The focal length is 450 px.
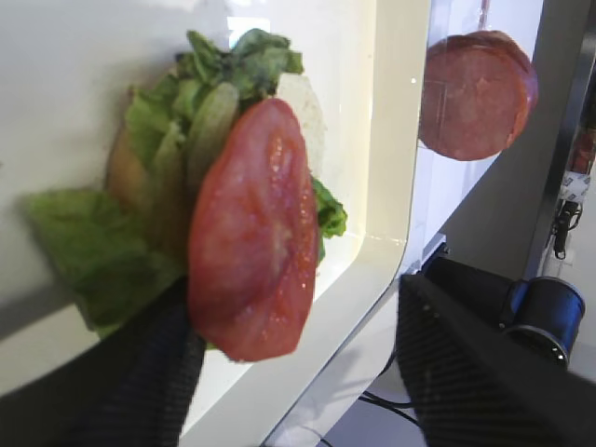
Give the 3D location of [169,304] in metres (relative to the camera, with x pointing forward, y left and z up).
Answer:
(0.098, 0.028, -0.022)

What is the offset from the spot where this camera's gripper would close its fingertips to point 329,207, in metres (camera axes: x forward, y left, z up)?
(0.032, -0.009, 0.026)

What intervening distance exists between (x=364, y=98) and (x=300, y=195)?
124mm

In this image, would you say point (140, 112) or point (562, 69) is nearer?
point (140, 112)

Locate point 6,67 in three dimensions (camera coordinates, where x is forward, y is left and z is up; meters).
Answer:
(0.097, 0.062, 0.028)

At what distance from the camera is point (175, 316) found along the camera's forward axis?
0.313 feet

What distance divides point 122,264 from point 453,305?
8.0cm

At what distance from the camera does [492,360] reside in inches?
2.97

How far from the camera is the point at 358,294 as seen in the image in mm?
260

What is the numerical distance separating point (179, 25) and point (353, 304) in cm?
17.6

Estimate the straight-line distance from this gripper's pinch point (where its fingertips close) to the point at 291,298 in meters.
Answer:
0.013

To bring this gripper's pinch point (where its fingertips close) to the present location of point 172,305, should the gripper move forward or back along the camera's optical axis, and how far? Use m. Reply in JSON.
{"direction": "back", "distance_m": 0.023}

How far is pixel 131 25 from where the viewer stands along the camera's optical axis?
118 millimetres

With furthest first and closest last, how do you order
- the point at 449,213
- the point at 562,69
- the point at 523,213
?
the point at 523,213, the point at 562,69, the point at 449,213

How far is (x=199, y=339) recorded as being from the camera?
0.374 feet

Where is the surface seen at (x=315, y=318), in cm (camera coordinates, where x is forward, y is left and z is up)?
(24.2, -0.9, -6.2)

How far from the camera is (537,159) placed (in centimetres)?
128.7

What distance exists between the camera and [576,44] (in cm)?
114.1

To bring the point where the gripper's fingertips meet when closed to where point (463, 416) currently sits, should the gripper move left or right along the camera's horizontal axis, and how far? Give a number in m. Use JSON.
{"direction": "right", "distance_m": 0.027}

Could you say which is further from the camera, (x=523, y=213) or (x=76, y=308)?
(x=523, y=213)

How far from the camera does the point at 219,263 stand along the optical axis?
0.108 m

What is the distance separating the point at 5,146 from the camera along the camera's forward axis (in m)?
0.101

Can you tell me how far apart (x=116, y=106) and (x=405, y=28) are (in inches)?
6.04

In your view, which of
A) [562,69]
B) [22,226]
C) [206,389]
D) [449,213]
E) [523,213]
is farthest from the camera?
[523,213]

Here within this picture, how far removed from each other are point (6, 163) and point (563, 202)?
1659 millimetres

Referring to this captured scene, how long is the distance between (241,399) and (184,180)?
0.123 metres
